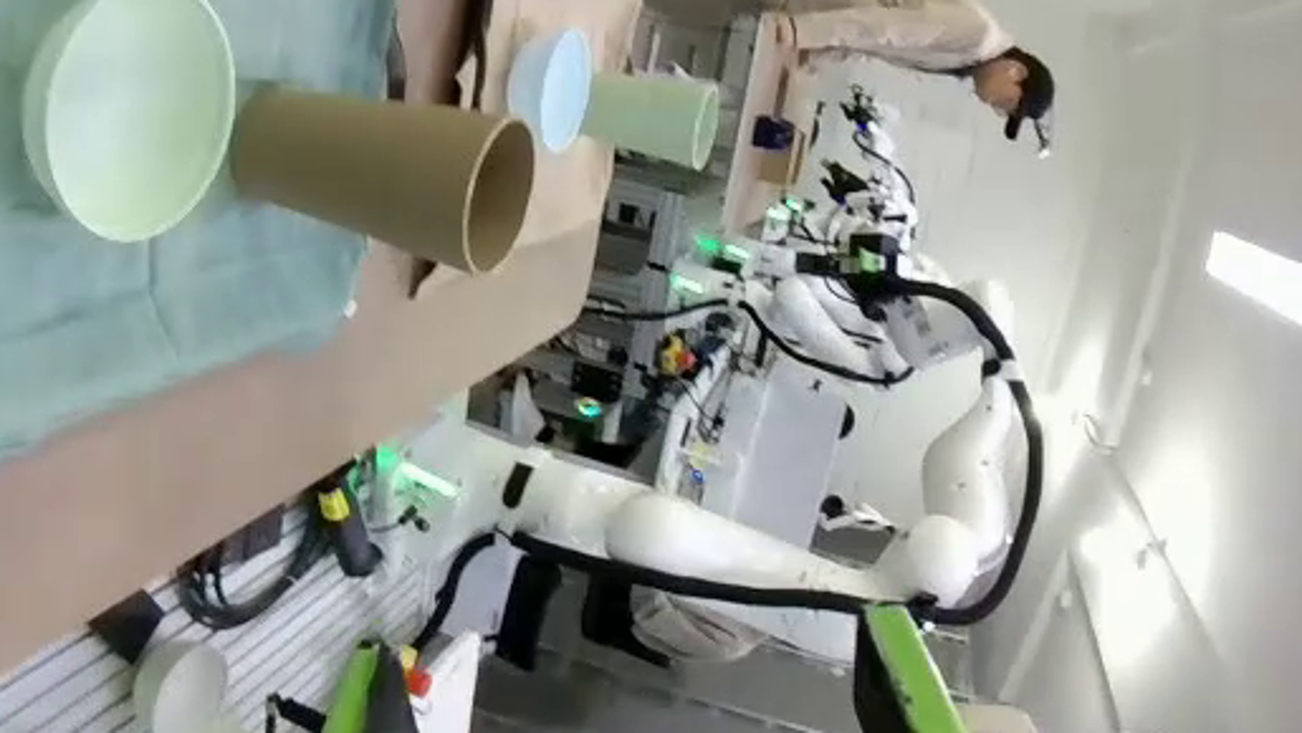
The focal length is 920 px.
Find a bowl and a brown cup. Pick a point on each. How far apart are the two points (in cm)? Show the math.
Bowl: at (130, 84), depth: about 40.4 cm
Brown cup: at (433, 180), depth: about 44.1 cm
Offset across the image: about 15.8 cm
Depth offset = 44.1 - 40.4 = 3.7 cm
Straight-line distance = sqrt(offset across the image^2 + depth offset^2) = sqrt(15.8^2 + 3.7^2) = 16.2 cm
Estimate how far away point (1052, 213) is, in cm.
475.2
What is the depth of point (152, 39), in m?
0.403
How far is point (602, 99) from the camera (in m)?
0.892
